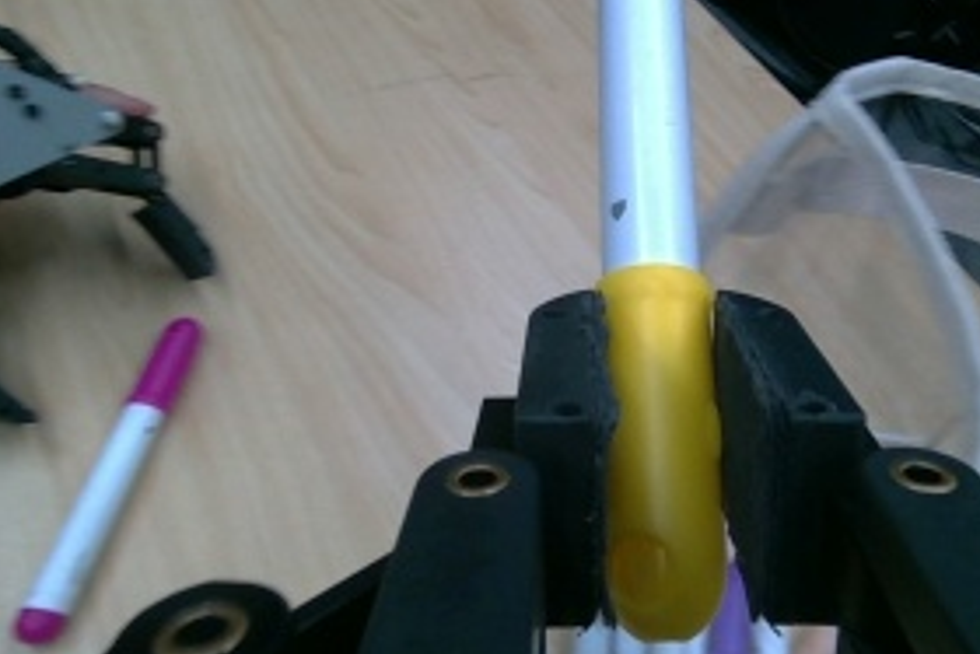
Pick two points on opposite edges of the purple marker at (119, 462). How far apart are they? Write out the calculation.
Real size: about 13.2 cm
Endpoints: (30, 641), (191, 319)
Size in pixels = sqrt((191 - 30)^2 + (641 - 319)^2) = 360 px
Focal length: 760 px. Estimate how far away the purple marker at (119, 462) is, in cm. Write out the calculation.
Depth = focal length * real size / size in pixels = 760 * 13.2 / 360 = 27.9 cm
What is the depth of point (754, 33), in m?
1.744
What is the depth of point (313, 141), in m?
0.437
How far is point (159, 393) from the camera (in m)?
0.310
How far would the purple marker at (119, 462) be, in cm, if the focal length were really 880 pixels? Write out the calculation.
Depth = focal length * real size / size in pixels = 880 * 13.2 / 360 = 32.3 cm
